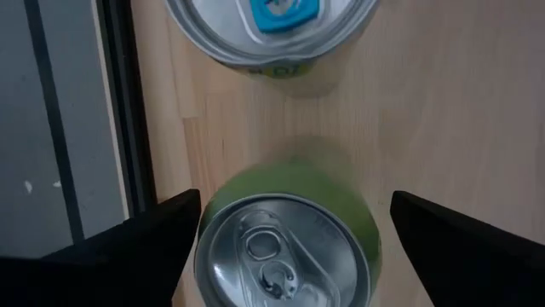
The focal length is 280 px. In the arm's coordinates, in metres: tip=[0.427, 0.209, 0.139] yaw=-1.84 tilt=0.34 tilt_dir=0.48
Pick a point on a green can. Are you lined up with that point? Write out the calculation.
Green can: at (281, 248)
Where the gripper would land: (300, 204)
Gap right in the image ≈ -0.002 m
Gap up in the image ≈ -0.006 m
Image right, in the arm's axes = (cos(yaw), sin(yaw)) = (cos(-1.84), sin(-1.84)) = (-0.266, -0.964)
Image up, in the arm's axes = (-sin(yaw), cos(yaw)) = (0.964, -0.266)
Move = gap right · image right + gap up · image up = -0.002 · (-0.266, -0.964) + (-0.006) · (0.964, -0.266) = (-0.005, 0.004) m
New position = tip + move = (0.427, 0.209) + (-0.005, 0.004) = (0.422, 0.213) m
Distance to move = √((-0.005)² + 0.004²) = 0.006 m
Lined up (within 0.02 m)? 0.006 < 0.02, so yes
